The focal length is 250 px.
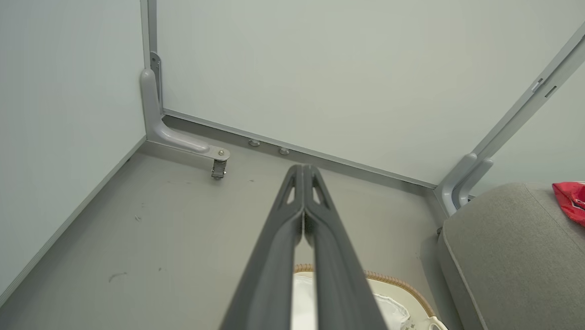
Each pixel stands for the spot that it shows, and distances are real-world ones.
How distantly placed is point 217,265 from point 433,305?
549 millimetres

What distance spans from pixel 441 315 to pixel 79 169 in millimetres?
852

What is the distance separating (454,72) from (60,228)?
0.928m

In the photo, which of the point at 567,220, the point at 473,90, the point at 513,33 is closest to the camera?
the point at 567,220

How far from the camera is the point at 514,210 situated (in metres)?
0.481

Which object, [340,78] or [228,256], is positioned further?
[340,78]

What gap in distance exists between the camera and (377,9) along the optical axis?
56.0 centimetres

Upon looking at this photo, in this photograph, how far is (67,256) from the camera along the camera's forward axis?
456 mm

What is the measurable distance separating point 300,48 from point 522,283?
0.686 meters

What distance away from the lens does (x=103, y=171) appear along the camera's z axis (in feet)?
1.632

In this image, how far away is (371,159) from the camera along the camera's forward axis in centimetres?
81.8

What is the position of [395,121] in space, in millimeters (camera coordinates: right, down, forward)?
(307, -129, 727)

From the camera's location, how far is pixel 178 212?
0.600 m

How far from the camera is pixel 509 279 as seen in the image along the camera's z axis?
434mm

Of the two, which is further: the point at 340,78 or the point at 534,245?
the point at 340,78

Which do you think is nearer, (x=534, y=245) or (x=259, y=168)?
(x=534, y=245)

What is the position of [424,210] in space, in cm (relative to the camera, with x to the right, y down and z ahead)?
(48.4, 16.7, 87.5)

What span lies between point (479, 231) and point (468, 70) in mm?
410

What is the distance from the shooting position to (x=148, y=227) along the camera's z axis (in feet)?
1.803

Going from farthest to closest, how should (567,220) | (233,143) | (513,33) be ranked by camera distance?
(233,143), (513,33), (567,220)

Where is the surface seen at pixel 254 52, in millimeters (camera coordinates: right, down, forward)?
(-97, -287, 636)

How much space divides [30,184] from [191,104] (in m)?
0.462

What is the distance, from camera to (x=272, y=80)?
678mm
